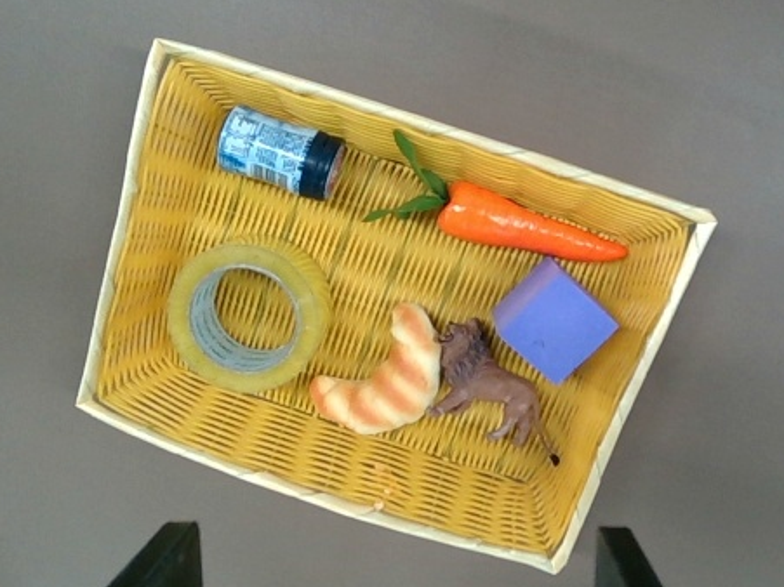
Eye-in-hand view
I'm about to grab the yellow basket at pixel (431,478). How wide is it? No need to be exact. 0.38 m
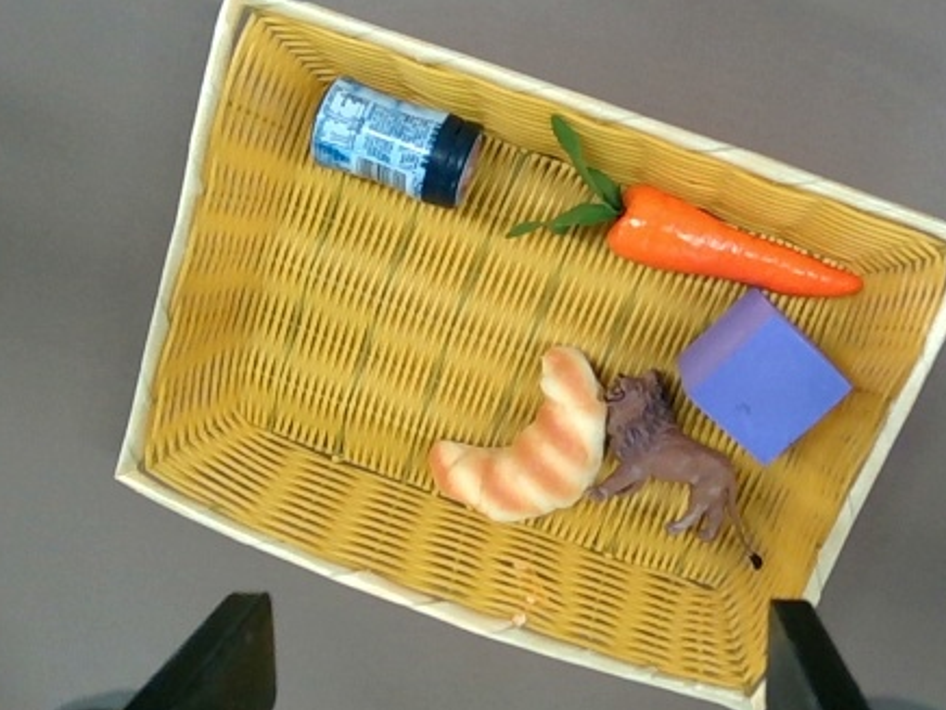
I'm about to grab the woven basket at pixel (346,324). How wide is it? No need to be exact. 0.38 m
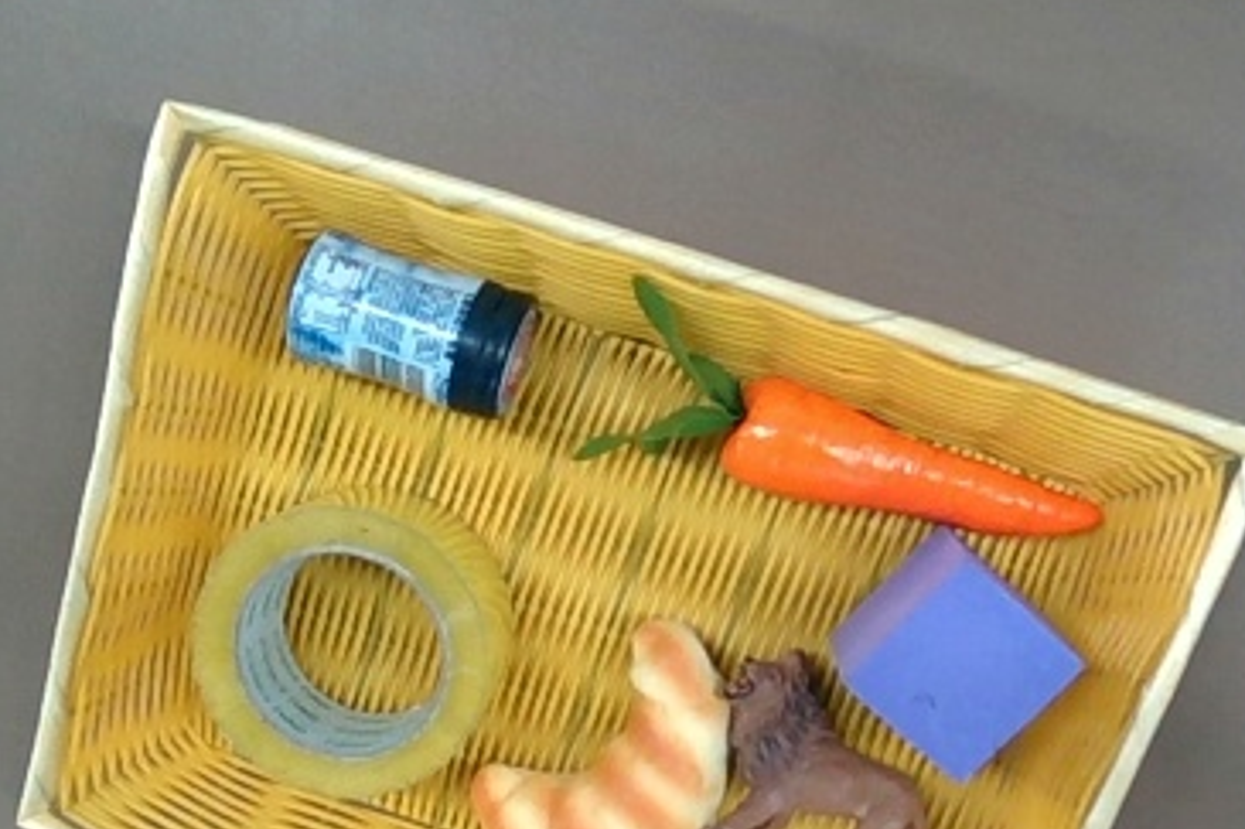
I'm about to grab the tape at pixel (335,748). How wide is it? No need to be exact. 0.12 m
